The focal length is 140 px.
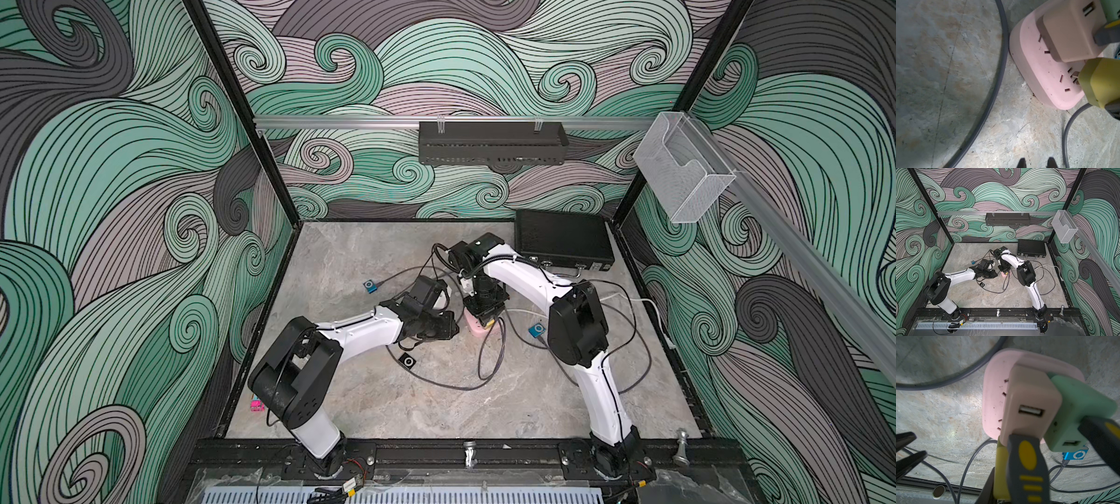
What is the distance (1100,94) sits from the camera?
0.331 feet

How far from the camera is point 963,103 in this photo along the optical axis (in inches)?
5.25

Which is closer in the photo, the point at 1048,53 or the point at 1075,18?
the point at 1075,18

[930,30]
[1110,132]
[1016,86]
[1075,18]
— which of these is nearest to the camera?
[1075,18]

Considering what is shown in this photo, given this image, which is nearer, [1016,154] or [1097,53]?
[1097,53]

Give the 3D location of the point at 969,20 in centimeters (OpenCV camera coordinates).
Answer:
(-3.2, -5.2, 13.3)

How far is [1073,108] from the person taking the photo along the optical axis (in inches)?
7.01

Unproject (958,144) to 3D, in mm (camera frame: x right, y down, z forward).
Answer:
(-40, 48, 133)

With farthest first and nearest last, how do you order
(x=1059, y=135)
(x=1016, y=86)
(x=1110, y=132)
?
(x=1110, y=132) > (x=1059, y=135) > (x=1016, y=86)

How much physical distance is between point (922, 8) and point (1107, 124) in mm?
267

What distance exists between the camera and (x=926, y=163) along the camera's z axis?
126 millimetres

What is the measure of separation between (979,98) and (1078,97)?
10.1cm

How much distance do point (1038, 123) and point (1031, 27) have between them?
97mm

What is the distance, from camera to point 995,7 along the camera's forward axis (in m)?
0.141

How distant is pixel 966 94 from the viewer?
0.439 feet

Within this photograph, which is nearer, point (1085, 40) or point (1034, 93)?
point (1085, 40)

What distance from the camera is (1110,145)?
0.210 meters

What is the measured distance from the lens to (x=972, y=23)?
13.4 cm

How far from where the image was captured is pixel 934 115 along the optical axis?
0.416 ft

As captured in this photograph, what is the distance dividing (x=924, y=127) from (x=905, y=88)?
1.19 inches

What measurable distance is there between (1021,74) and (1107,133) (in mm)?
179

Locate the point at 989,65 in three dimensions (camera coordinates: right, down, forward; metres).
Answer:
(-0.016, -0.016, 0.140)

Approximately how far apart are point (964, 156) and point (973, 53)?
8.5 cm
